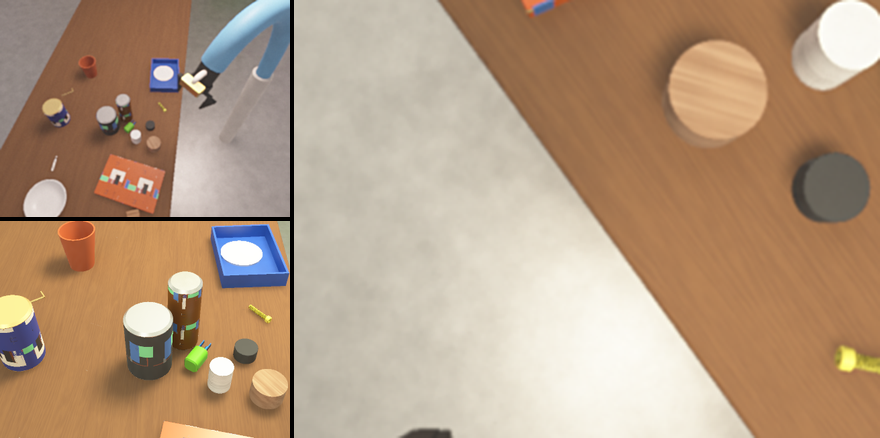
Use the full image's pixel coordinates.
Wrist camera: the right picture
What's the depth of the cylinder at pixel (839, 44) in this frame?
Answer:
30.0cm.
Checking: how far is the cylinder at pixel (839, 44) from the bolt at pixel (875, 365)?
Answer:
17.6cm.
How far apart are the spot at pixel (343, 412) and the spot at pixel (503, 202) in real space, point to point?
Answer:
37.9cm.
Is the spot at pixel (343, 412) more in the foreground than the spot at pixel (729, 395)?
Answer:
No.
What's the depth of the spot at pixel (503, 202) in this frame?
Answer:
99.2cm.
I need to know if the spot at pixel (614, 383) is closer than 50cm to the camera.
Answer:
No.
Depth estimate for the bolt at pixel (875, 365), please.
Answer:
33.0cm.
